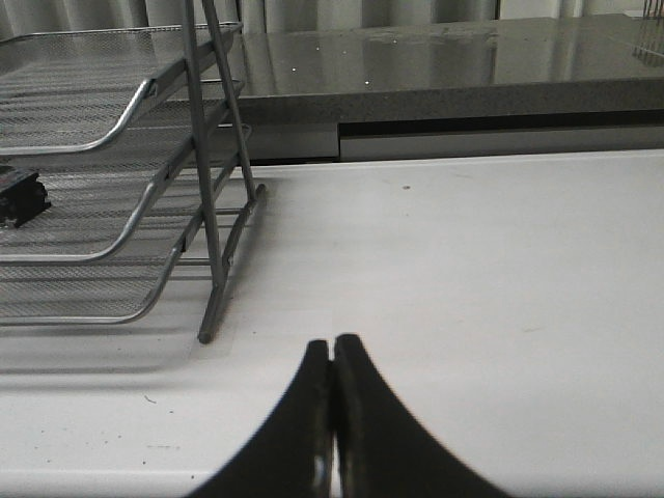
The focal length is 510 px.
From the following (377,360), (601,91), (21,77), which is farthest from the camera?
(601,91)

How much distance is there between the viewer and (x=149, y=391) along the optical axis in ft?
1.146

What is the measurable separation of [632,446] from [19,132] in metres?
0.426

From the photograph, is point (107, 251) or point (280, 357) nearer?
point (107, 251)

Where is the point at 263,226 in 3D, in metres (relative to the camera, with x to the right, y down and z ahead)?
(-0.070, -0.011, 0.545)

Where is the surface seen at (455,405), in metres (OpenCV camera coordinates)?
(0.080, 0.106, 0.323)

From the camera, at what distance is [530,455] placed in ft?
0.950

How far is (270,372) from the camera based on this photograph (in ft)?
1.175

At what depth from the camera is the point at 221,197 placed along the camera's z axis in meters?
0.602

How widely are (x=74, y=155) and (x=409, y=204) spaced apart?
359 millimetres

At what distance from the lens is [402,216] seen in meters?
0.548

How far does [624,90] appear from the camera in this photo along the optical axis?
2.052 ft

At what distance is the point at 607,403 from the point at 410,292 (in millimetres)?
162

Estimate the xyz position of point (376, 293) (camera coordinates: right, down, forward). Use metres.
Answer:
(0.040, 0.047, 0.431)

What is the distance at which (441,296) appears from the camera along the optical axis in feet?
1.386

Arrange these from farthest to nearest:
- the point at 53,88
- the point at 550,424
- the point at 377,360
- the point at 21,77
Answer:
the point at 21,77, the point at 53,88, the point at 377,360, the point at 550,424

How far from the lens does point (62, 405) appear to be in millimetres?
343

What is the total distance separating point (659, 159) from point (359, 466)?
0.712 m

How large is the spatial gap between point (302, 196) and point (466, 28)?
67.1 cm

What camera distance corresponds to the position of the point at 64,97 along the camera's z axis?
16.69 inches

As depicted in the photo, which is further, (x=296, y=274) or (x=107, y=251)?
(x=296, y=274)

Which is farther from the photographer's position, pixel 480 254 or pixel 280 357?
pixel 480 254

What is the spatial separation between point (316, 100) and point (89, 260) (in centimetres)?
40.7
